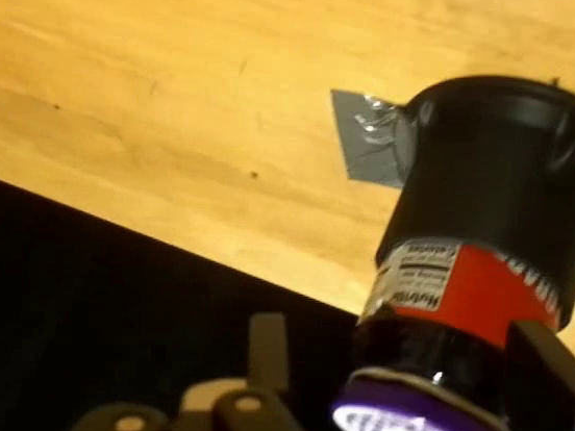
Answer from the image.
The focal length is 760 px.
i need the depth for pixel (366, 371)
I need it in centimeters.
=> The depth is 27.2 centimeters.
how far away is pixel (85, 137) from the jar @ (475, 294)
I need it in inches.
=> I'd say 12.1 inches.
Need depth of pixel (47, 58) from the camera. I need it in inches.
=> 16.9 inches from the camera.
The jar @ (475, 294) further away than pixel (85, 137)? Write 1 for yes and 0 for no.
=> 0
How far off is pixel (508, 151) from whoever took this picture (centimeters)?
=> About 29.5 centimeters.
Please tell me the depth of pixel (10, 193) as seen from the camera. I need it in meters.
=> Looks like 0.894 meters.
